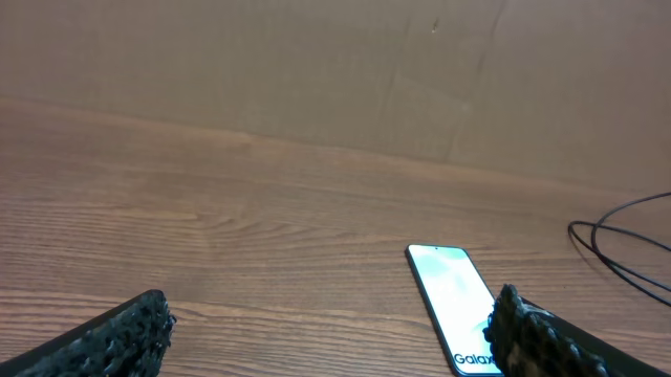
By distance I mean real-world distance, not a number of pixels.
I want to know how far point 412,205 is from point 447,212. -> 0.05 metres
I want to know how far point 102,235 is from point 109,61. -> 0.33 metres
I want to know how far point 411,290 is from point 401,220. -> 0.12 metres
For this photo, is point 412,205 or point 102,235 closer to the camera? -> point 102,235
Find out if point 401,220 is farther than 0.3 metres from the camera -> yes
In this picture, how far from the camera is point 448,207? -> 0.51 metres
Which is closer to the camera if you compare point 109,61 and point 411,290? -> point 411,290
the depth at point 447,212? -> 0.50 metres
